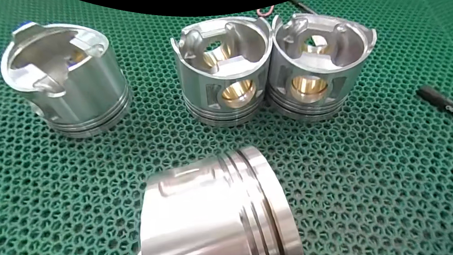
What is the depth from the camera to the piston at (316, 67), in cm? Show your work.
Edge pixels: (272, 39), (377, 39)
True size across the line of sight ≈ 13.4 cm
Size in the image = 377 − 272 = 105 px
Focal length ≈ 250 px
Depth = focal length × true size / size in the image = 250 × 13.4 / 105 = 31.9 cm
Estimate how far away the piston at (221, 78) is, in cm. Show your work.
Edge pixels: (221, 17), (221, 126)
True size across the line of sight ≈ 13.9 cm
Size in the image = 126 − 17 = 109 px
Depth = focal length × true size / size in the image = 250 × 13.9 / 109 = 31.9 cm
